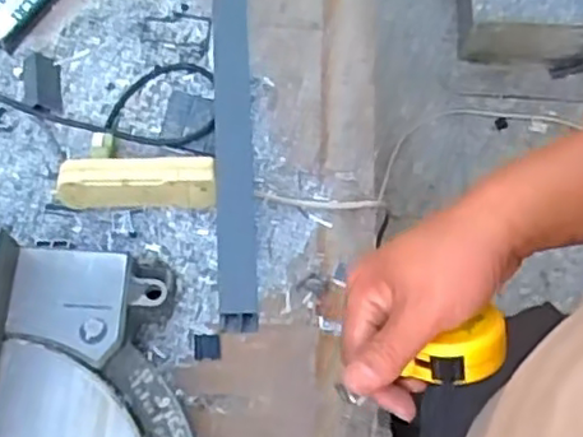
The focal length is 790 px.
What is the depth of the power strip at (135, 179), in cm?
83.8
